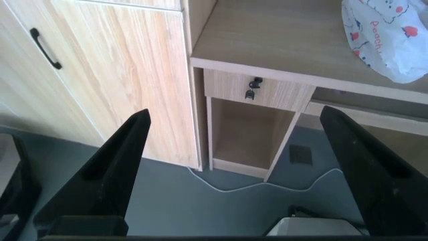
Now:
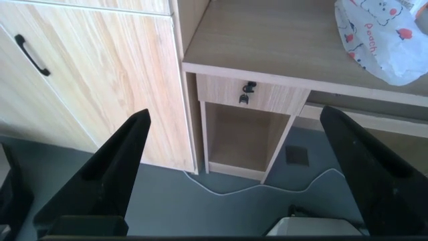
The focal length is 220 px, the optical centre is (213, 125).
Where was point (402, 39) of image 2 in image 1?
[408, 37]
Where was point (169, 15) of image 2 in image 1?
[179, 10]
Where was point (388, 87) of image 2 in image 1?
[392, 84]
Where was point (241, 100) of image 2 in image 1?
[247, 96]
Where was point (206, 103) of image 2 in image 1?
[213, 99]
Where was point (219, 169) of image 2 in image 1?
[222, 165]
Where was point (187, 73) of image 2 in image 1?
[195, 68]
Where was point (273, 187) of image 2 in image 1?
[276, 185]
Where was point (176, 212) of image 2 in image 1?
[180, 207]
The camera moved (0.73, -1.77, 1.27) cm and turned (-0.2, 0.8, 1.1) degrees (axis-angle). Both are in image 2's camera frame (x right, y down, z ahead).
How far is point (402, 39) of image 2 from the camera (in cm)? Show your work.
Same point in image 1: (408, 37)
Lens distortion: small
Without the rotation = (408, 37) rotated by (0.2, -0.8, -1.1) degrees = (401, 34)
Parallax in y = 34 - 39 = -5 px, too small to triangulate
Estimated depth ≈ 44.6 cm
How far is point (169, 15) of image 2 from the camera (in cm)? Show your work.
Same point in image 1: (179, 10)
Lens distortion: small
Without the rotation = (179, 10) rotated by (0.2, -0.8, -1.1) degrees = (174, 9)
Parallax in y = 9 - 15 = -6 px, too small to triangulate
Estimated depth ≈ 44.9 cm
